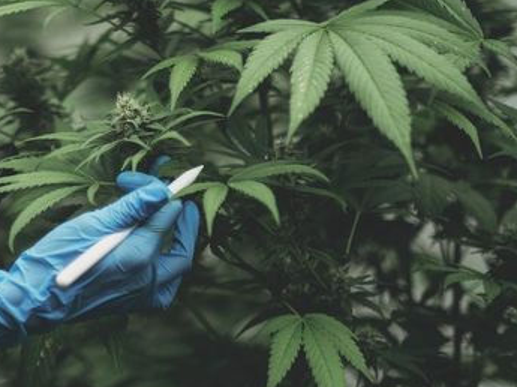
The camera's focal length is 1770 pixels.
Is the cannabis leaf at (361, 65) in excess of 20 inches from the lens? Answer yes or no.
yes
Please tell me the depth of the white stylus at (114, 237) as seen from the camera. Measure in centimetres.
Around 133.6 centimetres.
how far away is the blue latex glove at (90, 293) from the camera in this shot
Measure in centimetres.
The blue latex glove at (90, 293) sits about 136.1 centimetres away.
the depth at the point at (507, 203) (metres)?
I'd say 1.584 metres.
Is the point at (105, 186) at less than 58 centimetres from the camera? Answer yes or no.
no
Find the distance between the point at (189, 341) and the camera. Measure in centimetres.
The camera is 153.1 centimetres from the point at (189, 341).
